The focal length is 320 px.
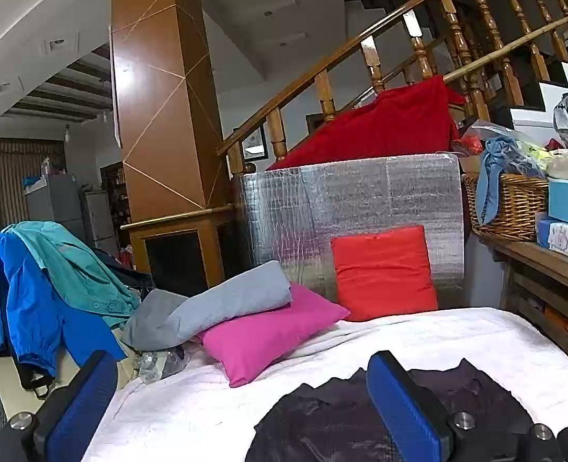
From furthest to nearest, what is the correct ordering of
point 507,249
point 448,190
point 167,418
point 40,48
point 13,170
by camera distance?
point 13,170 > point 40,48 > point 448,190 > point 507,249 > point 167,418

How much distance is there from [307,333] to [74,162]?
518.7cm

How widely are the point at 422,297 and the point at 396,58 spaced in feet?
11.358

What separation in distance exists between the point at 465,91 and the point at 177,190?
145.4 centimetres

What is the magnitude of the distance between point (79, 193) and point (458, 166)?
196.14 inches

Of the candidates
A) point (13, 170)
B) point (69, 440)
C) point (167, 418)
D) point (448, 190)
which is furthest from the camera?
point (13, 170)

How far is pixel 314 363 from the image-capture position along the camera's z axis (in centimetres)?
83.3

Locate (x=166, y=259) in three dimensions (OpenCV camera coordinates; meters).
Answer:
(-0.511, 0.122, 1.333)

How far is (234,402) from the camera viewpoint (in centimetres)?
68.3

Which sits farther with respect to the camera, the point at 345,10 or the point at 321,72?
the point at 345,10

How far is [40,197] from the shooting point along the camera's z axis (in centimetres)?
347.3

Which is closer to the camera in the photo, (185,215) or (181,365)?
(181,365)

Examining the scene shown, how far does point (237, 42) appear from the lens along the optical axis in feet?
11.119

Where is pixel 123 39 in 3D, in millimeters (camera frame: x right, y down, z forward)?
(-723, -955, 1209)

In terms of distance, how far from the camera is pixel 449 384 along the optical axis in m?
0.567

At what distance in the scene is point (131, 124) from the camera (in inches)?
49.90

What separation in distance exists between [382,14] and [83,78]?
12.207ft

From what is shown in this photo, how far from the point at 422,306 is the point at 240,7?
129.91 inches

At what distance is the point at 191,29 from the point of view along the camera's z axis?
4.297 ft

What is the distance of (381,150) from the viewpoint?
4.297 feet

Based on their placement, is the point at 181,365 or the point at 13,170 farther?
the point at 13,170

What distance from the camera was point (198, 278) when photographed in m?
1.323

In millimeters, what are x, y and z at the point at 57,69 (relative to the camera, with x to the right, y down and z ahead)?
(-2284, -1811, 2462)
